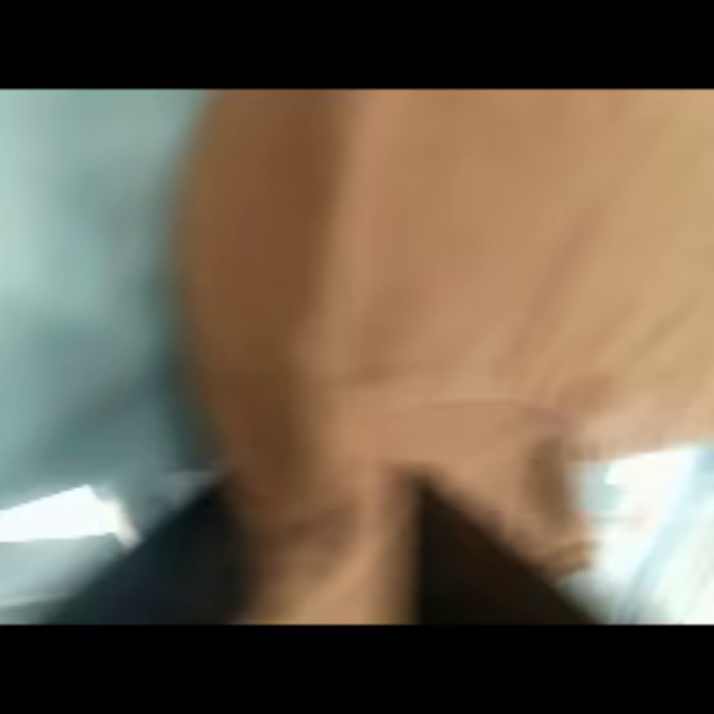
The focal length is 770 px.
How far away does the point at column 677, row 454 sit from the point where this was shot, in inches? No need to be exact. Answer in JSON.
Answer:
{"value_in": 18}
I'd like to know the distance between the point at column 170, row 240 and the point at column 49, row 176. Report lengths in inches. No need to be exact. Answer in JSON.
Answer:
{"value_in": 1}
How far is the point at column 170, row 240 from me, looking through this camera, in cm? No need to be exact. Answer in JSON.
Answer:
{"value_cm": 15}
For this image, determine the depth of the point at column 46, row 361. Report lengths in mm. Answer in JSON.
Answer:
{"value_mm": 146}
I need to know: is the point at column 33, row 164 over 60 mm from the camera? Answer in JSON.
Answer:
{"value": true}
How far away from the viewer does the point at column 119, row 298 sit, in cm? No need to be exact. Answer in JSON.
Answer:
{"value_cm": 15}
